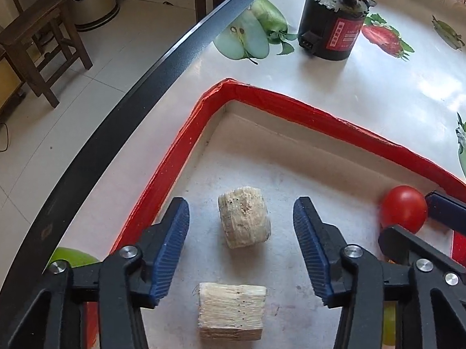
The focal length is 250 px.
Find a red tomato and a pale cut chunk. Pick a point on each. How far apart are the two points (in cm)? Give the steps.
Red tomato: at (403, 208), depth ≈ 12.0 cm
Pale cut chunk: at (243, 215), depth ≈ 11.6 cm
Gap in the image plane ≈ 9.4 cm
Depth gap = 12.0 − 11.6 = 0.4 cm
Distance = √(gap in the image plane² + depth gap²) = √(9.4² + 0.4²) = 9.4 cm
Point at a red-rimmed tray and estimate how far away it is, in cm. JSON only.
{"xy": [334, 123], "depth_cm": 14.3}
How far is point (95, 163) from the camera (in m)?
0.147
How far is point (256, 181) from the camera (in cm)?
14.8
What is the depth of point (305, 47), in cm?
21.9
